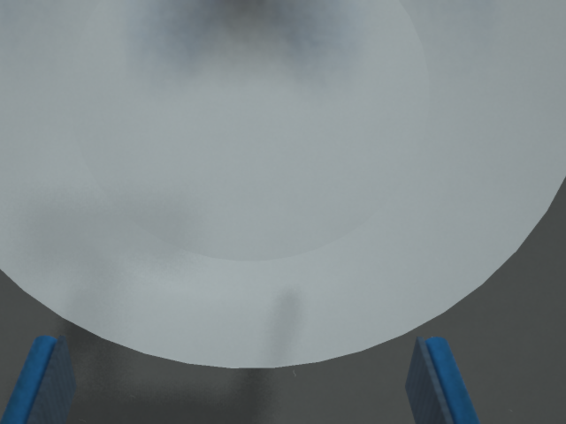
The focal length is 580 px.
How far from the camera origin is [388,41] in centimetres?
22.3

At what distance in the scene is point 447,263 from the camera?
26.8 cm

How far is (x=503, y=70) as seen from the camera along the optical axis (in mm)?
223

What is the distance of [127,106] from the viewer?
0.760 ft

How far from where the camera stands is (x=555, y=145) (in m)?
0.232

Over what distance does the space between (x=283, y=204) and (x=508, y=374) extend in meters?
0.179

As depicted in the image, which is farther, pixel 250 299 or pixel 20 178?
pixel 250 299

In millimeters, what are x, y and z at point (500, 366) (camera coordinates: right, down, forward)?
(122, 87, 335)

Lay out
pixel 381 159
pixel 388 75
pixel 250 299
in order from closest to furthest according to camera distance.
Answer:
pixel 388 75, pixel 381 159, pixel 250 299

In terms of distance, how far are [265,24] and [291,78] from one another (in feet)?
0.077

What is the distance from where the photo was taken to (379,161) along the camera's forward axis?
0.827 feet

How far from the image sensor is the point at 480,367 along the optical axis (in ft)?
1.100

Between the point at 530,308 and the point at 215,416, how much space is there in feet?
0.622

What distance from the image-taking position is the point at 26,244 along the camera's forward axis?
0.250 m

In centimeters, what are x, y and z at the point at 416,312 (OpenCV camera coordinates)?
(6.3, 4.8, 27.9)

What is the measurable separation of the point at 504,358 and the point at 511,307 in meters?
0.039

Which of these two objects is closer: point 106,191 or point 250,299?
point 106,191

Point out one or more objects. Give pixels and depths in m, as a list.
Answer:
- plate [249,157]: 0.248 m
